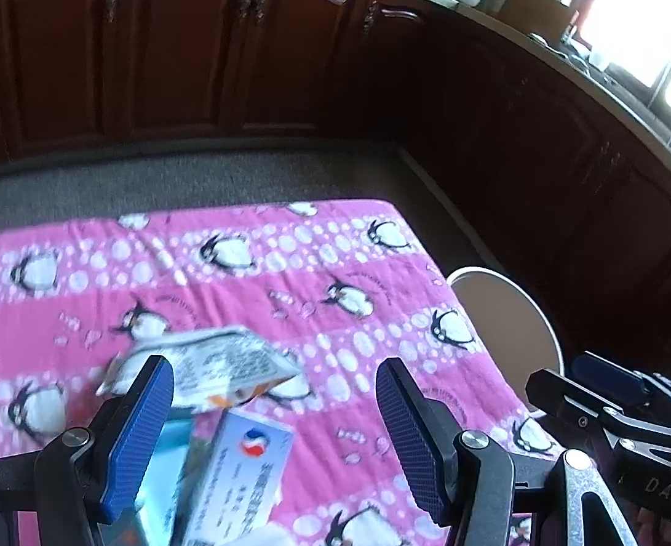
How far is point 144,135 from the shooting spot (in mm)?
1120

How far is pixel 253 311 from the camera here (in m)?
0.33

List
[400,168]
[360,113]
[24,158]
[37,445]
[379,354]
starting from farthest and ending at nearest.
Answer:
[400,168] → [360,113] → [24,158] → [379,354] → [37,445]

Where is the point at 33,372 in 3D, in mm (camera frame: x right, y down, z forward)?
(-231, 80, 219)

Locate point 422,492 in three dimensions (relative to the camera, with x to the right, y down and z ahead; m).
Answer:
(0.022, 0.051, 0.077)

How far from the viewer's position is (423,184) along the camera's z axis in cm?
163.8

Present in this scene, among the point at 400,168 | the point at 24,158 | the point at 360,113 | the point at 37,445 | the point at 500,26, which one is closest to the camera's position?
the point at 37,445

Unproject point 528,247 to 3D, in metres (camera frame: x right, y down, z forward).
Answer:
(0.684, -0.089, 1.213)

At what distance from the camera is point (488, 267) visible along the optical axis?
1390 millimetres

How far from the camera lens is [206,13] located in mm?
891

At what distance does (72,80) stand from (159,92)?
0.29 meters

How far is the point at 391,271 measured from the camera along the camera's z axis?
0.42 m

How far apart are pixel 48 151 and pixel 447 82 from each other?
1509 millimetres

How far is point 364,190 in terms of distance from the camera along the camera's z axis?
147.4 centimetres

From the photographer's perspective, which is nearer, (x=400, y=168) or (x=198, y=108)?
(x=198, y=108)

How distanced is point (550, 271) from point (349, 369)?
1.10 meters

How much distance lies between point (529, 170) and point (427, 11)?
0.71 meters

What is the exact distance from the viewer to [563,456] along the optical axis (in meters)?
0.07

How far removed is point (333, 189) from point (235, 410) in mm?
1268

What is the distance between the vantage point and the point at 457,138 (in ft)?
4.58

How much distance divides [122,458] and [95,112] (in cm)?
126.9

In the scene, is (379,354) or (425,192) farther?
(425,192)

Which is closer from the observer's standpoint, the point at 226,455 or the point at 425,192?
the point at 226,455
